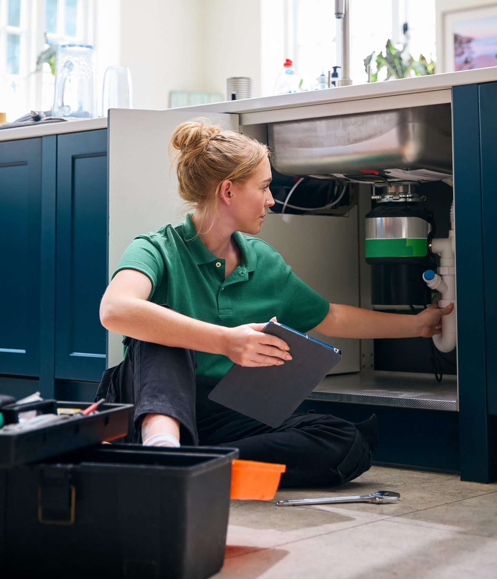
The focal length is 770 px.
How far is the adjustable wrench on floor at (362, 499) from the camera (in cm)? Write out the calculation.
Endpoints: (277, 501), (400, 497)
Real span ≈ 22.8 cm
Span in pixels = √((400 − 277)² + (501 − 497)²) = 123 px
Distance = focal length × real span / span in pixels = 770 × 22.8 / 123 = 142.7 cm
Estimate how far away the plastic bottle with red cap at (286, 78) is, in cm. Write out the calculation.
Endpoints: (286, 58), (286, 93)
Real span ≈ 13.3 cm
Span in pixels = 93 − 58 = 35 px
Distance = focal length × real span / span in pixels = 770 × 13.3 / 35 = 292.6 cm
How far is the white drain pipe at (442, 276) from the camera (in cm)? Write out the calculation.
Endpoints: (453, 200), (455, 348)
Real span ≈ 36.7 cm
Span in pixels = √((455 − 453)² + (348 − 200)²) = 148 px
Distance = focal length × real span / span in pixels = 770 × 36.7 / 148 = 190.9 cm
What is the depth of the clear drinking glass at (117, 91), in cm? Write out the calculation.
Endpoints: (106, 68), (106, 115)
Real span ≈ 16.2 cm
Span in pixels = 115 − 68 = 47 px
Distance = focal length × real span / span in pixels = 770 × 16.2 / 47 = 265.4 cm
